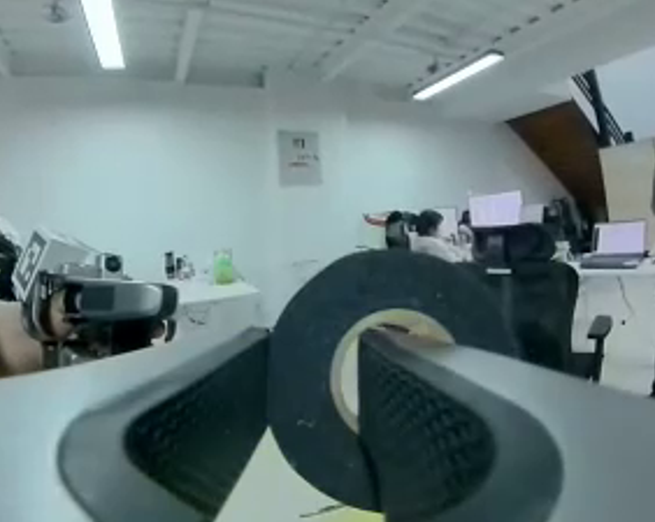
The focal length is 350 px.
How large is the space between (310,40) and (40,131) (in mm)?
2736

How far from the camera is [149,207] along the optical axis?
2997 millimetres

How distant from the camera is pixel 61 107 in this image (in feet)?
8.370

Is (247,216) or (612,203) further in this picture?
(612,203)

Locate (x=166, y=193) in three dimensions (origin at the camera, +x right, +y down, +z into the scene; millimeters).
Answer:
(-1515, -577, 3047)

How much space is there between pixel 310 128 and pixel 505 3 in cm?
230.7

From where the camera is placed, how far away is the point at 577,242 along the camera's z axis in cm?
570.1

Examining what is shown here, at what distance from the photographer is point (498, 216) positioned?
122.34 inches

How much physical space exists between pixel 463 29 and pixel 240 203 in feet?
9.195

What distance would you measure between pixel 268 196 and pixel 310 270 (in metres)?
0.889

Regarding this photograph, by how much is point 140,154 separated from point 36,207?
108.6cm

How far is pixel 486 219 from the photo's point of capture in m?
3.255

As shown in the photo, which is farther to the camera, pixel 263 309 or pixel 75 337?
pixel 263 309

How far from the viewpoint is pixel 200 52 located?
9.319 feet

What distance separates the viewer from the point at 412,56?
330.1cm

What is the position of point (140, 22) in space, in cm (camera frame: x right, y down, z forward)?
(-152.7, -183.6, 212.7)

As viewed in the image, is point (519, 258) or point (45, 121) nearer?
point (519, 258)

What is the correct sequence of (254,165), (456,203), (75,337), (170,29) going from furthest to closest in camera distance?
(456,203)
(254,165)
(170,29)
(75,337)

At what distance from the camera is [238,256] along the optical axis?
337.8 cm

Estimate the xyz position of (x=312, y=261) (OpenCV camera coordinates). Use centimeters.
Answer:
(-15.6, 0.5, 371.0)

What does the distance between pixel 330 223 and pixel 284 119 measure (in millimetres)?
1236

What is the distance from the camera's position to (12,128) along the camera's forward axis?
2371mm

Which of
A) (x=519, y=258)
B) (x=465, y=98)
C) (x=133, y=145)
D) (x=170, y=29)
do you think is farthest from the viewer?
(x=465, y=98)
